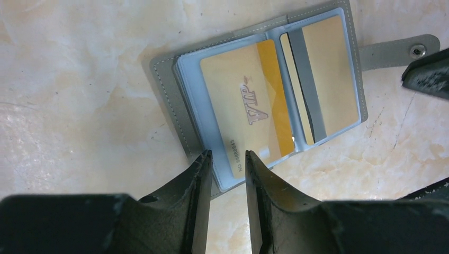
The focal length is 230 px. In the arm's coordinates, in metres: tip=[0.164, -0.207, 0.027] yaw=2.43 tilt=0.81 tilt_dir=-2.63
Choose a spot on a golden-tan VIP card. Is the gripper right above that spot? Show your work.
Golden-tan VIP card: at (240, 71)
Going straight down, the gripper lands at: (225, 154)
Offset right in the picture ≈ 0.009 m
Offset up in the picture ≈ 0.055 m
Picture right, in the arm's axes = (cos(yaw), sin(yaw)) = (cos(2.43), sin(2.43)) = (-0.757, 0.653)
Picture up, in the arm's axes = (-sin(yaw), cos(yaw)) = (-0.653, -0.757)
Move = offset right × picture right + offset up × picture up = 0.009 × (-0.757, 0.653) + 0.055 × (-0.653, -0.757) = (-0.043, -0.036) m
Goal = tip + move = (0.164, -0.207) + (-0.043, -0.036) = (0.121, -0.243) m
Distance to move = √((-0.043)² + (-0.036)²) = 0.056 m
Lined up (within 0.02 m)? 0.056 ≥ 0.02, so no
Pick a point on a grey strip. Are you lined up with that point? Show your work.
Grey strip: at (295, 35)
Going straight down, the gripper lands at: (225, 154)
Offset right in the picture ≈ 0.049 m
Offset up in the picture ≈ 0.081 m
Picture right, in the arm's axes = (cos(yaw), sin(yaw)) = (cos(2.43), sin(2.43)) = (-0.757, 0.653)
Picture up, in the arm's axes = (-sin(yaw), cos(yaw)) = (-0.653, -0.757)
Move = offset right × picture right + offset up × picture up = 0.049 × (-0.757, 0.653) + 0.081 × (-0.653, -0.757) = (-0.090, -0.029) m
Goal = tip + move = (0.164, -0.207) + (-0.090, -0.029) = (0.074, -0.236) m
Distance to move = √((-0.090)² + (-0.029)²) = 0.095 m
Lined up (within 0.02 m)? 0.095 ≥ 0.02, so no
